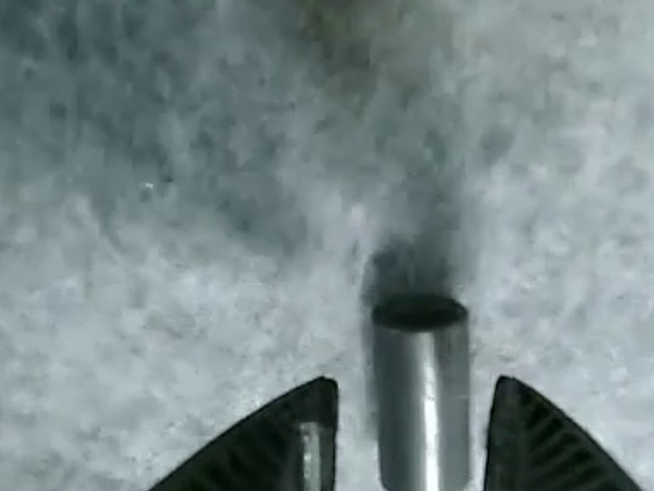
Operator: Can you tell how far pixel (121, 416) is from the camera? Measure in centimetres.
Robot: It's about 14.9 cm away.
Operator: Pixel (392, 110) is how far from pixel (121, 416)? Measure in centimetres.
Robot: Estimated: 7.6 cm.
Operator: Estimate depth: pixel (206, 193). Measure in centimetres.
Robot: I'd say 13.9 cm.
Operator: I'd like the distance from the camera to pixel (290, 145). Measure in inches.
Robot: 5.4 in or so.
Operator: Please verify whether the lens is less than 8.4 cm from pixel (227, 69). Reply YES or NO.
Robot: NO.
